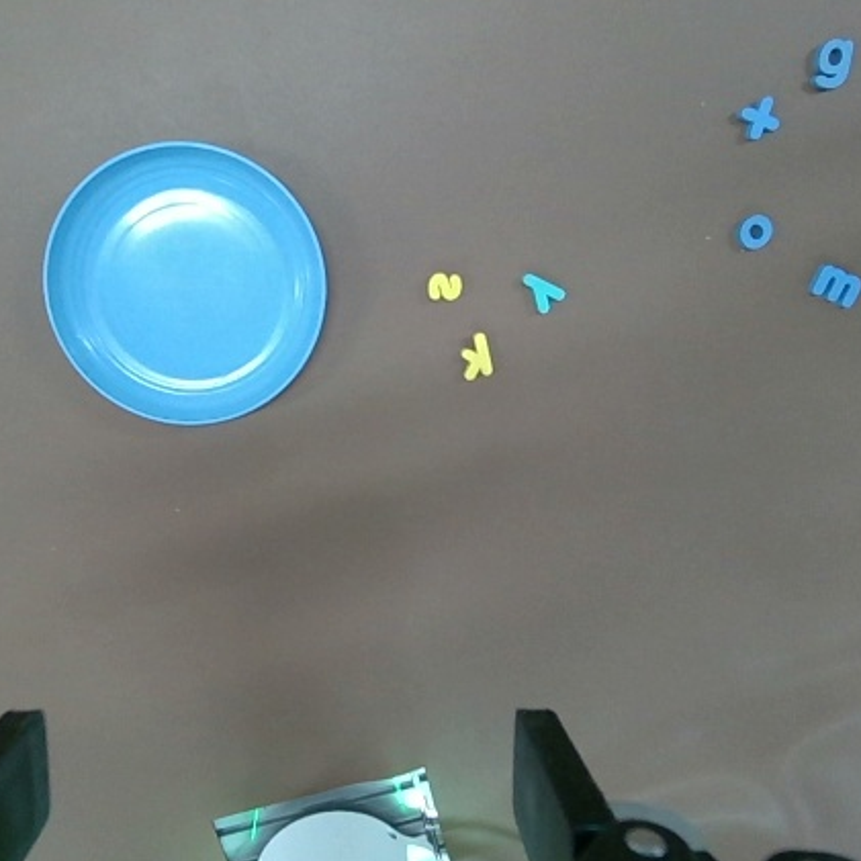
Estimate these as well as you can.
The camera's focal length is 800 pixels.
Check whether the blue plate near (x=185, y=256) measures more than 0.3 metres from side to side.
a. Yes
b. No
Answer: b
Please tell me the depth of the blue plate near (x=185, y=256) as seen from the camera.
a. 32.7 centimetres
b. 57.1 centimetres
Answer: b
